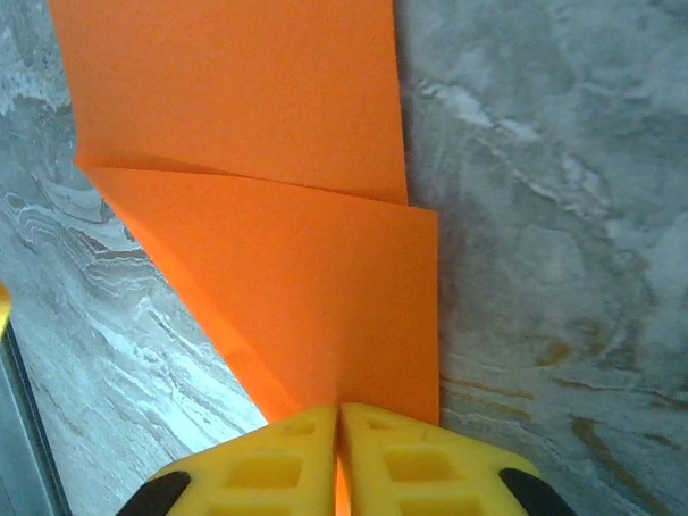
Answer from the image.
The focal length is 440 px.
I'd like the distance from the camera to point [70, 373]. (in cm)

Around 18 centimetres.

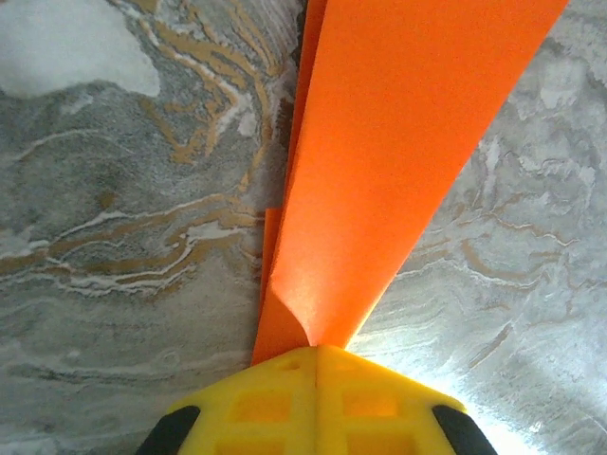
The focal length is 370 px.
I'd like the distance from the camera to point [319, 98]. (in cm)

Around 7 centimetres.

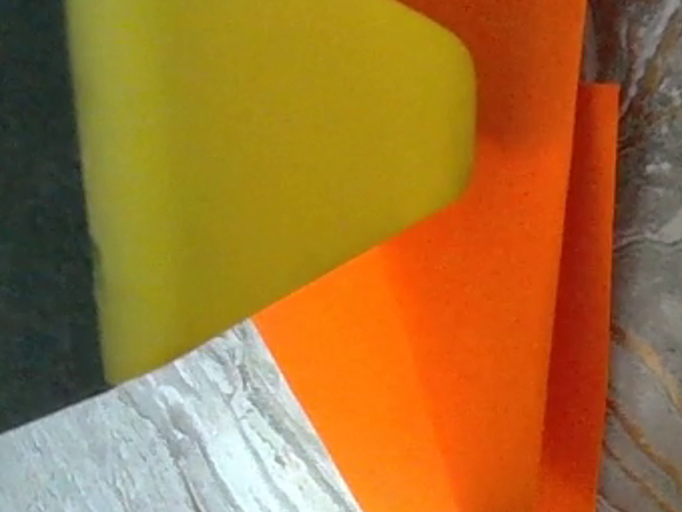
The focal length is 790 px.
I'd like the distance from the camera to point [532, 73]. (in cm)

Around 8 centimetres.

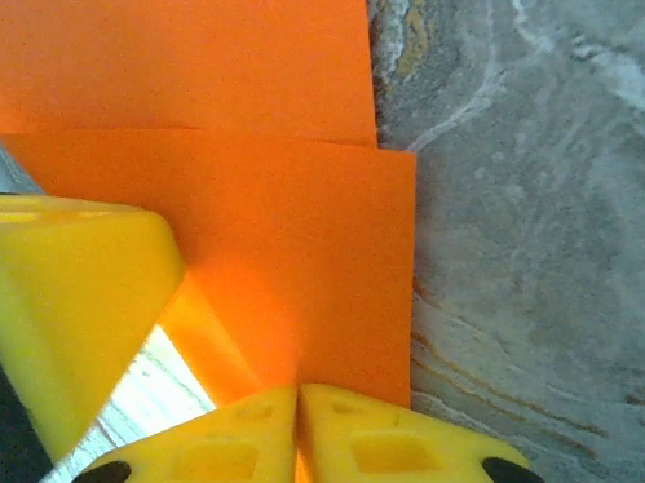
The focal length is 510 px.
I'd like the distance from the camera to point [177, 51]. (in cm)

Around 8 centimetres.

